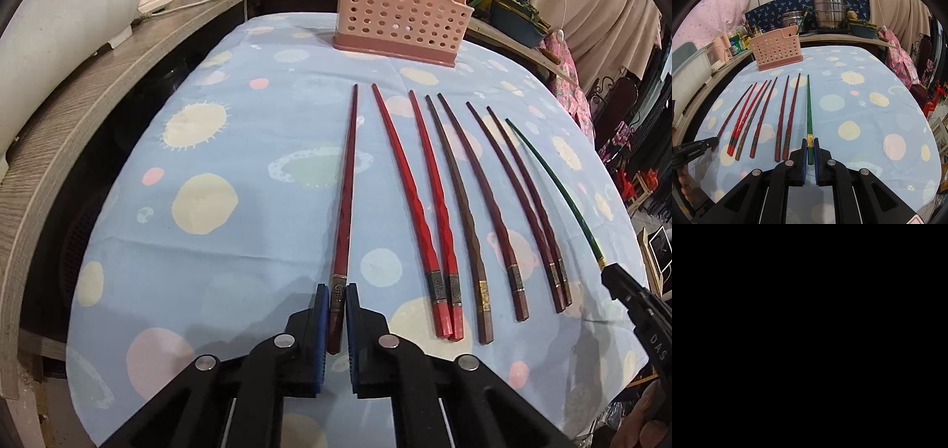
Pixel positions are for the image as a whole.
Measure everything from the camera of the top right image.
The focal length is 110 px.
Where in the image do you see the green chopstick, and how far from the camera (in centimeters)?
[809, 112], 17.4 centimeters

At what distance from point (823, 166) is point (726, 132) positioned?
0.240 meters

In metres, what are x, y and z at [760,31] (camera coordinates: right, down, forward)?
(-0.541, -0.903, 0.779)

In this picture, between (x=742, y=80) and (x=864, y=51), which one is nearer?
(x=742, y=80)

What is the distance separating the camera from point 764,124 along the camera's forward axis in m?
0.192

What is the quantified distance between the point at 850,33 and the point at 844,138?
0.967 meters

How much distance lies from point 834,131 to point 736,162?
183 millimetres

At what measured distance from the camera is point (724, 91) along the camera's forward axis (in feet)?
1.082

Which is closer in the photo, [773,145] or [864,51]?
[773,145]

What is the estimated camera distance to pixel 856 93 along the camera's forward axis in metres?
0.211

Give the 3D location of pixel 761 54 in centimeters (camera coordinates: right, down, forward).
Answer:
(-18.4, -23.2, 32.3)

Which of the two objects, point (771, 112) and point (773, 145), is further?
point (771, 112)

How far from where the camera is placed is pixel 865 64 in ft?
0.968

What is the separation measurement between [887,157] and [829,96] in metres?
0.158

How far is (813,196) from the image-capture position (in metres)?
0.106

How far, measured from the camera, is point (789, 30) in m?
0.307

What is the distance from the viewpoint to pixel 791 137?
6.58 inches

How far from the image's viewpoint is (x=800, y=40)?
0.558 m
